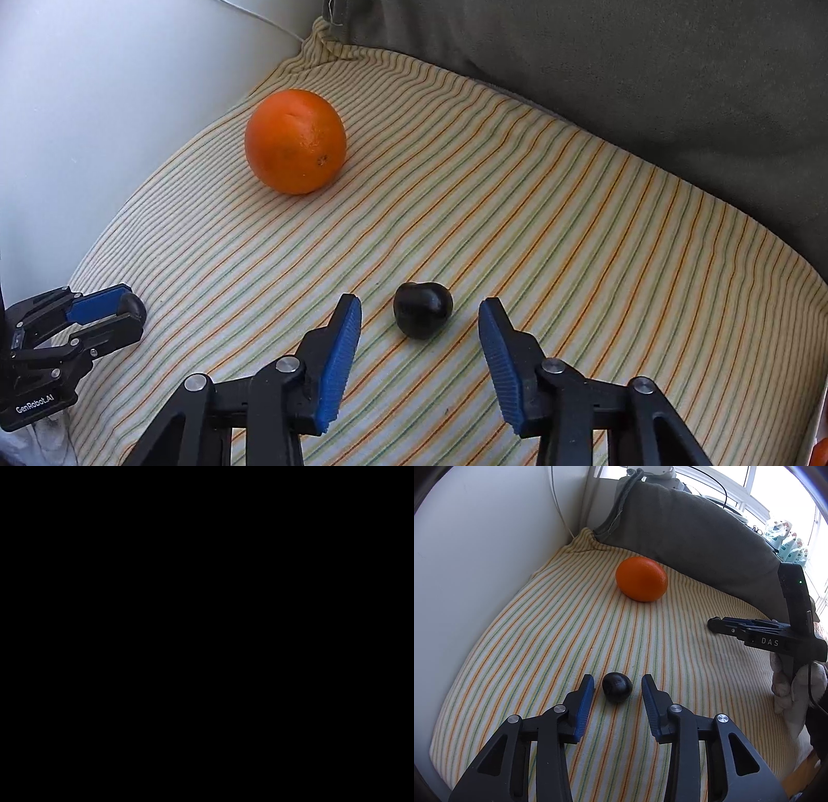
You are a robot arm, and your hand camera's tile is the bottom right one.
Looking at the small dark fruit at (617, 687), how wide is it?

2.2 cm

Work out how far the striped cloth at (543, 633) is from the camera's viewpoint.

14.3 cm

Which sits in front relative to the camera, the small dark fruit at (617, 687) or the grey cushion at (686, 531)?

the small dark fruit

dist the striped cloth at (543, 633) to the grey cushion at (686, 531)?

32.0 cm

